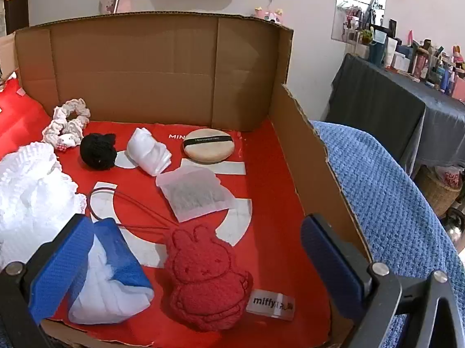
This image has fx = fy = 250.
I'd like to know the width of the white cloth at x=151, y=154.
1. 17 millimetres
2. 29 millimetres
2. 29 millimetres

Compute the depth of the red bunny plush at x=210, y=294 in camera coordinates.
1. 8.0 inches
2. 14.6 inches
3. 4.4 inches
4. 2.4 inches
3. 4.4 inches

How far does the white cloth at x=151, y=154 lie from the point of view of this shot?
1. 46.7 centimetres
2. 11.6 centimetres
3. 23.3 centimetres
3. 23.3 centimetres

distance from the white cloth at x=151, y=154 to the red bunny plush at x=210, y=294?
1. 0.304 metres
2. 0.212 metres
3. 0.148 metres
3. 0.148 metres

